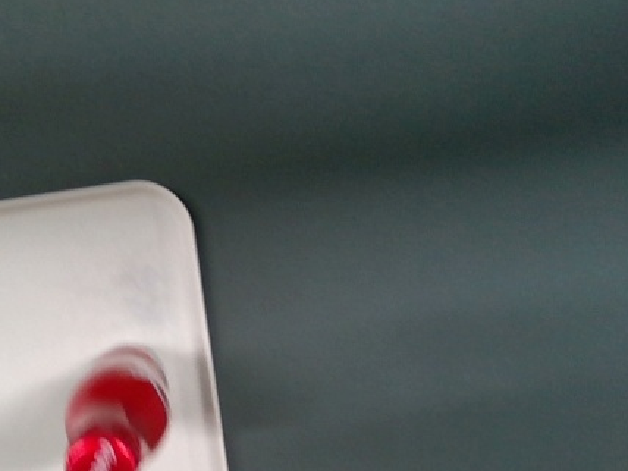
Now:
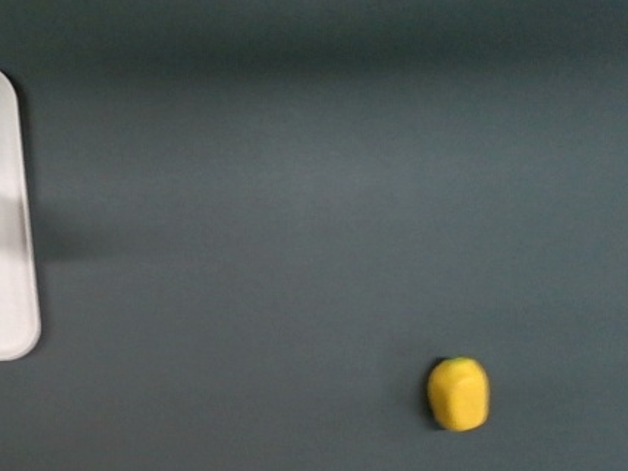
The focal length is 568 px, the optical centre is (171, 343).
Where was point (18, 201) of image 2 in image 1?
[198, 357]
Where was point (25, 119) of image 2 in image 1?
[200, 248]
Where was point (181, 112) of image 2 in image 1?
[404, 215]
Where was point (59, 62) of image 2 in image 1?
[240, 169]
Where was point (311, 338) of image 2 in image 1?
out of view
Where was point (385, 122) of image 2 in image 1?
out of view
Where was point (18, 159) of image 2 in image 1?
[194, 301]
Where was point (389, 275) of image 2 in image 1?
out of view
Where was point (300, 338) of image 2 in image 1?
out of view
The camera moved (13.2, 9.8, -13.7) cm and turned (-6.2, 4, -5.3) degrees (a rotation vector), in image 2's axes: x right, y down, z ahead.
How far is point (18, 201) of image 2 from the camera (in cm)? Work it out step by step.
Same point in image 1: (198, 357)
Lens distortion: small
Without the rotation = (198, 357) rotated by (6.2, -4, 5.3) degrees = (160, 296)
Shift in x = 160 - 18 = 142 px
Pixels from centre = 160 - 171 = -11 px
Depth = (focal length * move right - pixels from centre * move ahead) / shift = (568 * 13.2 - (-11) * (-13.7)) / 142 = (7497.6 - 150.7) / 142 = 7346.9 / 142 = 51.7 cm
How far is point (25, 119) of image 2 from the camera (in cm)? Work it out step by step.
Same point in image 1: (200, 248)
Lens distortion: small
Without the rotation = (200, 248) rotated by (6.2, -4, 5.3) degrees = (172, 185)
Shift in x = 172 - 25 = 147 px
Pixels from centre = 172 - 171 = 1 px
Depth = (focal length * move right - pixels from centre * move ahead) / shift = (568 * 13.2 - 1 * (-13.7)) / 147 = (7497.6 - (-13.7)) / 147 = 7511.3 / 147 = 51.1 cm
